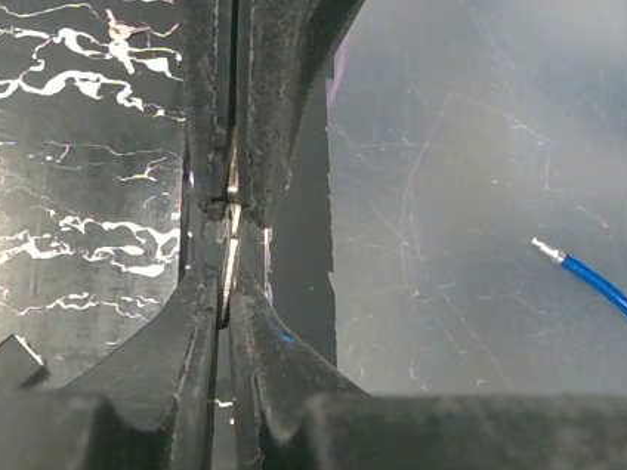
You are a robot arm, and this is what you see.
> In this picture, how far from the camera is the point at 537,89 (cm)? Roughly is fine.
66 centimeters
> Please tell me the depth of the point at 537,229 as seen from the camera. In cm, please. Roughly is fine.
60 centimeters
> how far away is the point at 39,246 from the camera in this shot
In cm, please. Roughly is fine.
44 centimeters
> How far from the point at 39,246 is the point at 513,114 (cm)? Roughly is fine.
45 centimeters
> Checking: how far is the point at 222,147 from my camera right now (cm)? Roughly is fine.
11 centimeters
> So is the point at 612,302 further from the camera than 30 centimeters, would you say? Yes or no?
Yes
